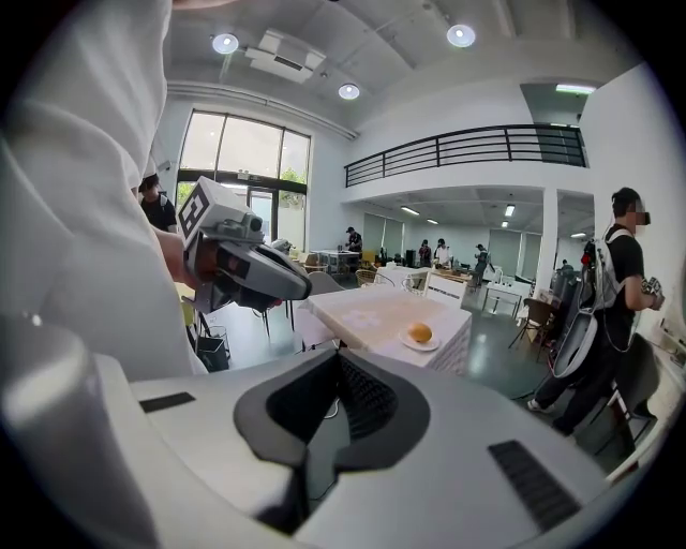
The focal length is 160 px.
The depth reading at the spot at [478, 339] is one hundred seventy-one centimetres.
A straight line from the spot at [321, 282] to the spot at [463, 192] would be three hundred ninety-eight centimetres long.
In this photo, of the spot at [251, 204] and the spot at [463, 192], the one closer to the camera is the spot at [463, 192].
